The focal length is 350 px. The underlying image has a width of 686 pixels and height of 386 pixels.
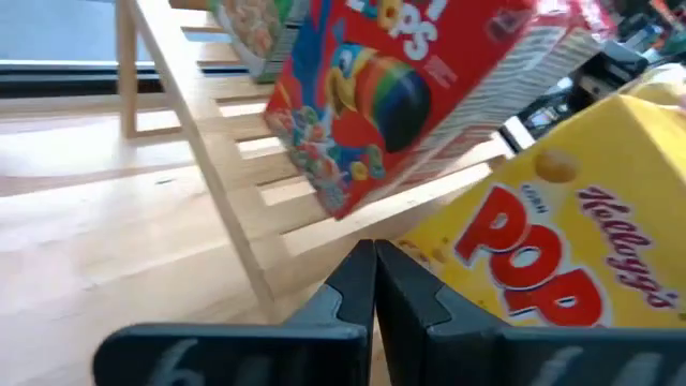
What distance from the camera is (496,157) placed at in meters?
0.293

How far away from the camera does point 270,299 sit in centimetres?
14.5

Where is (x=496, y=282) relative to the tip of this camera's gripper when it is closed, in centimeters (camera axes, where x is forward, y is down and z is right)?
(0.2, 0.9, 3.9)

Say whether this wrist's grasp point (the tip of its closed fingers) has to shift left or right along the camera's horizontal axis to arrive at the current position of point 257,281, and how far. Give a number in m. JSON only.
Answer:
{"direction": "left", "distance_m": 0.048}

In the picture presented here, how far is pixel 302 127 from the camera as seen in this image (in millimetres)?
164

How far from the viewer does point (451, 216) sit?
12.5cm

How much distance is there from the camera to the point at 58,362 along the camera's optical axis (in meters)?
0.225

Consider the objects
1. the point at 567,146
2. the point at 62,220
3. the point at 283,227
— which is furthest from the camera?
the point at 62,220

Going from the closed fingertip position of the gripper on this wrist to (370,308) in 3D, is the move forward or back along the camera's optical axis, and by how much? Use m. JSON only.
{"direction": "back", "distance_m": 0.047}

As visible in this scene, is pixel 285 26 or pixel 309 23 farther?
pixel 285 26

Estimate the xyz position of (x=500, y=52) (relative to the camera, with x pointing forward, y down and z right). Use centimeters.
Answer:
(9.7, -4.0, 4.3)

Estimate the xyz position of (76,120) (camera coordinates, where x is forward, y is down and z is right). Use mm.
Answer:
(314, -69, -246)

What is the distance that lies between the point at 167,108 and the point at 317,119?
0.274 m

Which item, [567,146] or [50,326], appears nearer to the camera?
[567,146]

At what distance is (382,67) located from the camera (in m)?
0.122

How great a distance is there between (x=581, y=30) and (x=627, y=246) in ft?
0.272

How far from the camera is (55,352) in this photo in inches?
8.96

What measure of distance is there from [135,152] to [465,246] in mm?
320

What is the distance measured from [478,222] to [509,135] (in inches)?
24.91

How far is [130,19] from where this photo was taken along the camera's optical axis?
0.236m

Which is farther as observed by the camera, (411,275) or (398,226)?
(398,226)

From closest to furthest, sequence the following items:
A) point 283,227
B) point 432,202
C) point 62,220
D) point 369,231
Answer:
1. point 283,227
2. point 369,231
3. point 432,202
4. point 62,220

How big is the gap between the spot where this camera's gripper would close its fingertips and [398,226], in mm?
90

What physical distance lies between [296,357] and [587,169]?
0.090 meters

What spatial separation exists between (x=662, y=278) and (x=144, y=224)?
1.072 feet

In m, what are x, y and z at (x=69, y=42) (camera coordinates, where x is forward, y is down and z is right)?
(1.309, -0.586, -1.055)

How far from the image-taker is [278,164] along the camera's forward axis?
0.581 ft
